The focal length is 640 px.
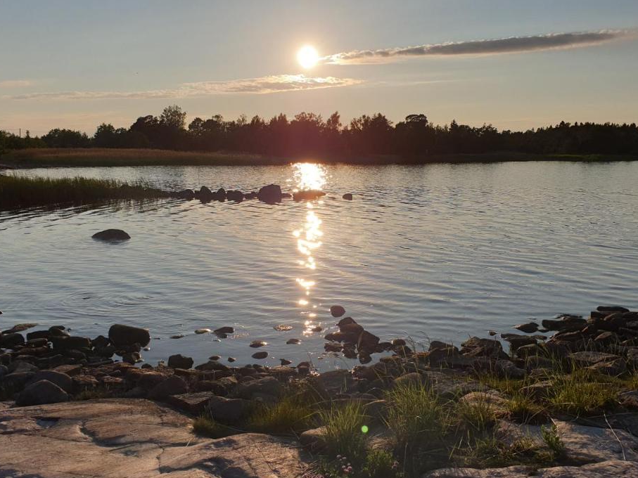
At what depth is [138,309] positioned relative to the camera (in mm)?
18553

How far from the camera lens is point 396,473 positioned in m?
6.85

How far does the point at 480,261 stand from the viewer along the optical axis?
2475 centimetres

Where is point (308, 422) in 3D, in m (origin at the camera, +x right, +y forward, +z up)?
(-0.14, 8.85, -2.53)

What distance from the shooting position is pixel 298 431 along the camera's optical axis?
8.70 meters

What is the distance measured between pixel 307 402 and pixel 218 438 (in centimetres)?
178

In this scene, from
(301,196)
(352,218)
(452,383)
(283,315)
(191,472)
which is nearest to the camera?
(191,472)

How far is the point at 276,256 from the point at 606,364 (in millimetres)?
18062

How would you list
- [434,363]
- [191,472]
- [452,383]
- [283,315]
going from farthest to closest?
[283,315] > [434,363] > [452,383] > [191,472]

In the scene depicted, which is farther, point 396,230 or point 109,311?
point 396,230

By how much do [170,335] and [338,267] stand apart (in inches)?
382

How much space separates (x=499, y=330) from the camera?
15788 mm

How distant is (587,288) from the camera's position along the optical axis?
20.1m

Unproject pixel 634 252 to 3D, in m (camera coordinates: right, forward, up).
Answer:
(13.20, 26.37, -0.58)

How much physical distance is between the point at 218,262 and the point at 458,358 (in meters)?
15.2

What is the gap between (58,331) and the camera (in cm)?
1572

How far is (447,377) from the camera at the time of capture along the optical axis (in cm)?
1039

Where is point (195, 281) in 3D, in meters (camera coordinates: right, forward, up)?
(-4.29, 22.26, -1.48)

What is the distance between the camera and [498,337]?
15.2m

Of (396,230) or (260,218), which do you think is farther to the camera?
(260,218)

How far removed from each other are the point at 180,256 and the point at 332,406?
64.9ft

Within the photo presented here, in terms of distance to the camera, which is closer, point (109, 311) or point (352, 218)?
point (109, 311)

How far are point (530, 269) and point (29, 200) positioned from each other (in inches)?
1548
